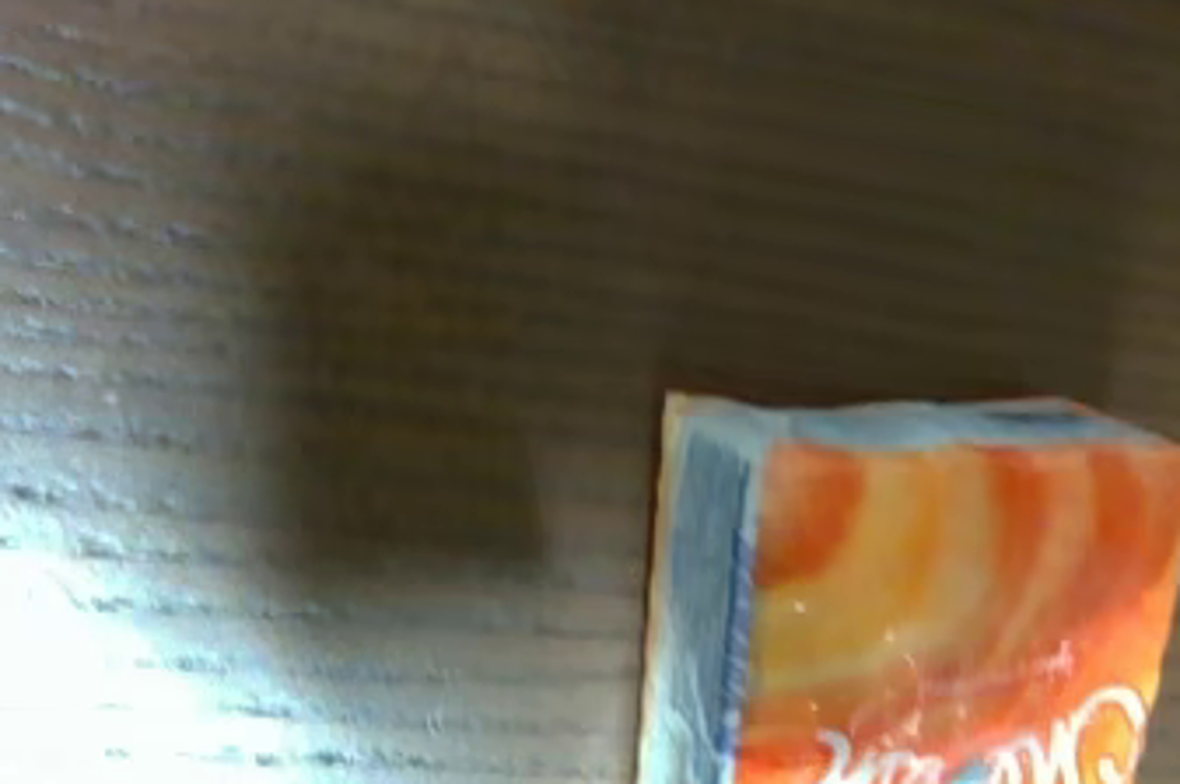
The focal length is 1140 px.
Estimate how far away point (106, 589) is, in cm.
10.9
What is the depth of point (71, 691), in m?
0.110
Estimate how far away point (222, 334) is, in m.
0.107
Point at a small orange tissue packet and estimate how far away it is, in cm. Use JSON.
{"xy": [915, 554], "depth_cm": 10.4}
